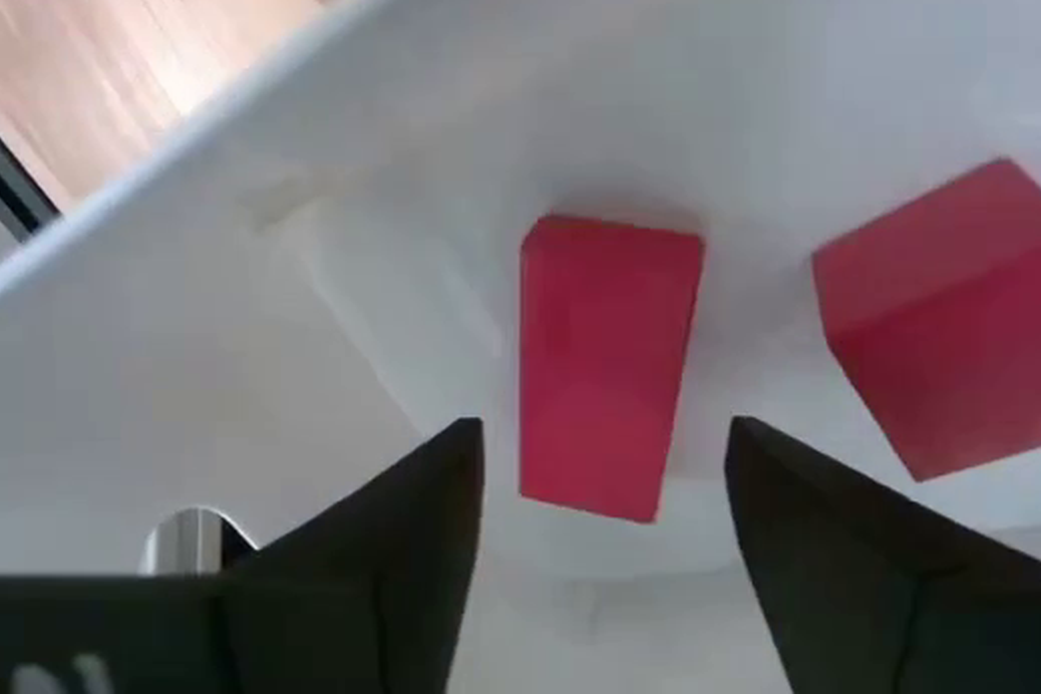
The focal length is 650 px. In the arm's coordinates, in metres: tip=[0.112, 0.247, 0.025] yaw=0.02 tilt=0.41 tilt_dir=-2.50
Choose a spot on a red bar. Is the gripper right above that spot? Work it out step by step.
Red bar: pixel (608, 366)
Where the gripper would land: (625, 406)
Offset right in the picture ≈ -0.003 m
Offset up in the picture ≈ 0.007 m
Picture right, in the arm's axes = (cos(yaw), sin(yaw)) = (cos(0.02), sin(0.02)) = (1.000, 0.020)
Picture up, in the arm's axes = (-sin(yaw), cos(yaw)) = (-0.020, 1.000)
Move = offset right × picture right + offset up × picture up = -0.003 × (1.000, 0.020) + 0.007 × (-0.020, 1.000) = (-0.003, 0.007) m
New position = tip + move = (0.112, 0.247) + (-0.003, 0.007) = (0.109, 0.254) m
Length of the move = √((-0.003)² + 0.007²) = 0.008 m
Lined up (within 0.02 m)? 0.008 < 0.02, so yes
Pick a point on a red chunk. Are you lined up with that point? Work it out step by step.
Red chunk: pixel (983, 348)
Where the gripper would land: (625, 406)
Offset right in the picture ≈ 0.049 m
Offset up in the picture ≈ 0.027 m
Picture right, in the arm's axes = (cos(yaw), sin(yaw)) = (cos(0.02), sin(0.02)) = (1.000, 0.020)
Picture up, in the arm's axes = (-sin(yaw), cos(yaw)) = (-0.020, 1.000)
Move = offset right × picture right + offset up × picture up = 0.049 × (1.000, 0.020) + 0.027 × (-0.020, 1.000) = (0.048, 0.028) m
New position = tip + move = (0.112, 0.247) + (0.048, 0.028) = (0.160, 0.275) m
Length of the move = √(0.048² + 0.028²) = 0.056 m
Lined up (within 0.02 m)? 0.056 ≥ 0.02, so no
